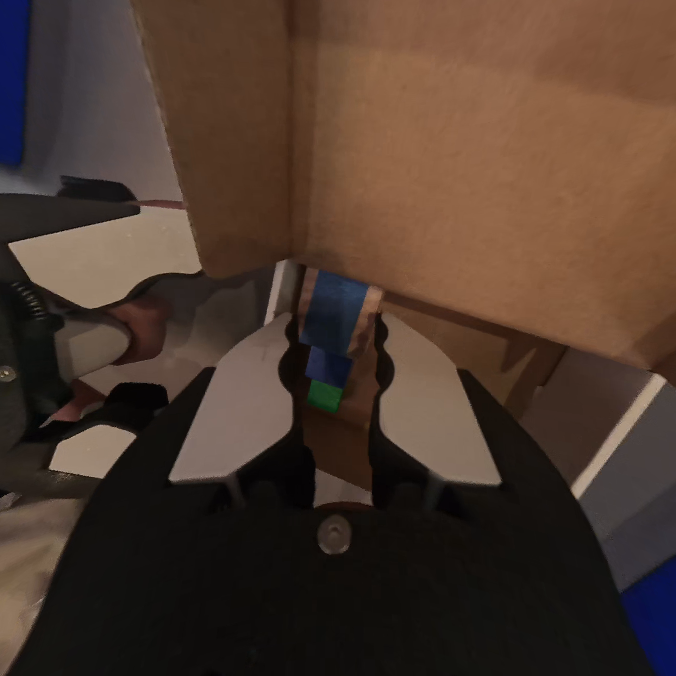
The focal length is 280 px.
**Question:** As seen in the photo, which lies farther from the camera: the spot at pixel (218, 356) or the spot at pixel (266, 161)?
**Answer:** The more distant is the spot at pixel (218, 356).

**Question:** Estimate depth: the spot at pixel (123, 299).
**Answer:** Depth: 10.6 cm.

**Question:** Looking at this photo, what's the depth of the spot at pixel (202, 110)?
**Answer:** Somewhere near 6.0 cm.

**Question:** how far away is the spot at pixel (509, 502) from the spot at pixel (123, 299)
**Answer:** ~13.4 cm

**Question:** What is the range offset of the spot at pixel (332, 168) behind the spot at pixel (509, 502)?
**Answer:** About 3.7 cm.

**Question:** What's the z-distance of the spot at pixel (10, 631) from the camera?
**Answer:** Roughly 29.1 cm.

